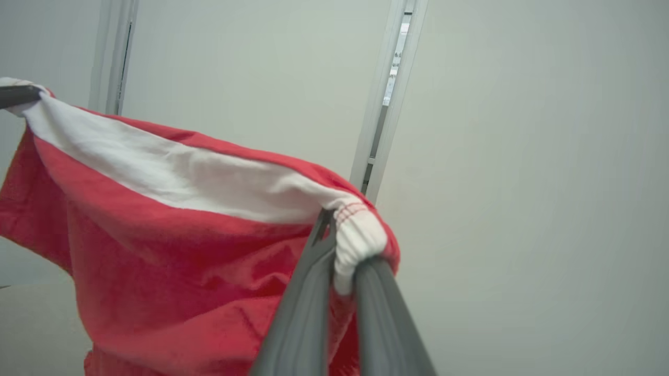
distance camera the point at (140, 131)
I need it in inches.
about 7 in

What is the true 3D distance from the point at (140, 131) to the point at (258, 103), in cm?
about 55 cm

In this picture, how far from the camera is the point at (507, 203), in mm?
about 588 mm

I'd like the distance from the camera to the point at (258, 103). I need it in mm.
about 695 mm

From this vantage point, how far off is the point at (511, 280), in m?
about 0.59 m

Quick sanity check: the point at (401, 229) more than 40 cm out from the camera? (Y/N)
Y

